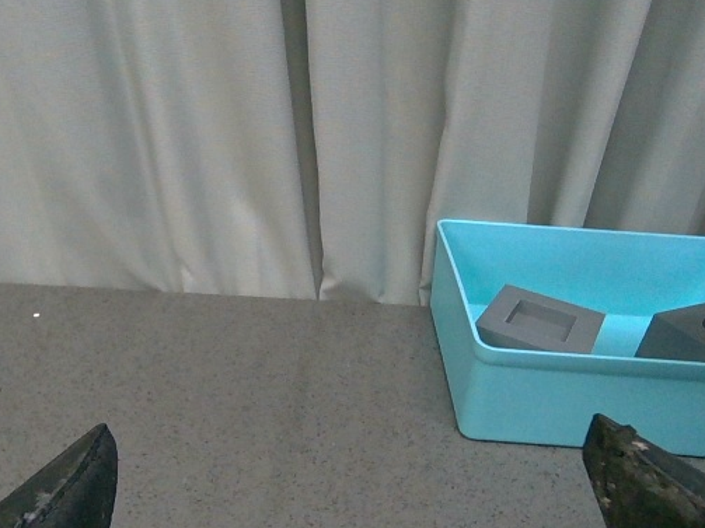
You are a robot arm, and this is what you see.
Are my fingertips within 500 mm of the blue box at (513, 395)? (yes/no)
Yes
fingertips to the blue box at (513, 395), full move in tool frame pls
164 mm right, 192 mm down, 274 mm forward
